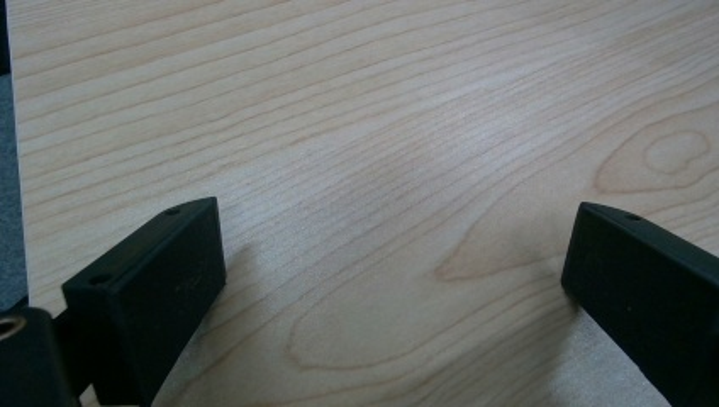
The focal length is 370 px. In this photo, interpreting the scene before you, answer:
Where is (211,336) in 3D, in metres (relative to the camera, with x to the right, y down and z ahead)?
(-0.036, 0.033, 0.090)

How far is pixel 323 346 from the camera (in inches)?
3.53

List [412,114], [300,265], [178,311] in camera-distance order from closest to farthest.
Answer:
[178,311] → [300,265] → [412,114]

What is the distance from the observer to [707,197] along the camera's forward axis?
108 mm

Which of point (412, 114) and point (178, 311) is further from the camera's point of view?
point (412, 114)

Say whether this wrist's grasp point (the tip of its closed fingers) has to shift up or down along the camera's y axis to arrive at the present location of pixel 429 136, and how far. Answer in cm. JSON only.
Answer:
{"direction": "up", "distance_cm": 2.8}

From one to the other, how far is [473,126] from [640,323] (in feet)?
0.233

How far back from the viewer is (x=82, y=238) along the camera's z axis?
0.332 feet

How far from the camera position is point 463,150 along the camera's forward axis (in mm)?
115

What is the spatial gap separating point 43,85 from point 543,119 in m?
0.170

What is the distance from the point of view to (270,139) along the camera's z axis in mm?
116

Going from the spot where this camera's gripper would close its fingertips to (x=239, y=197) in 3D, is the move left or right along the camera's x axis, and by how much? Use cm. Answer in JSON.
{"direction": "left", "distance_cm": 4.5}

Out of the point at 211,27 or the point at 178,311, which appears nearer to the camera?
the point at 178,311

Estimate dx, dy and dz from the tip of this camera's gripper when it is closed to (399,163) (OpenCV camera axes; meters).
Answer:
(0.002, -0.019, 0.000)

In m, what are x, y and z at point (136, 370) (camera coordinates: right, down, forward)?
(-0.036, 0.027, 0.059)

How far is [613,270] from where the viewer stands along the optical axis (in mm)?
73

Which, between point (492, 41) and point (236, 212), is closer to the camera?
point (236, 212)

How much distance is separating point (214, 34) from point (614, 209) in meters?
0.139

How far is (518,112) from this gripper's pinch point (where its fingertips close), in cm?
5.7

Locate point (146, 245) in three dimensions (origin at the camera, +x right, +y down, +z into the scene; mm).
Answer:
(-37, 7, 64)

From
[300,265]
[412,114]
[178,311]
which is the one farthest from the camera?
[412,114]

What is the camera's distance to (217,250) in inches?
3.27

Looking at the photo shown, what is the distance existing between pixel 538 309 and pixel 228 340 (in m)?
0.079

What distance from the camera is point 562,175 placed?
0.111 metres

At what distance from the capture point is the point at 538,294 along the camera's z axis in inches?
3.76

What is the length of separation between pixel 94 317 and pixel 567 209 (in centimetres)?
11.4
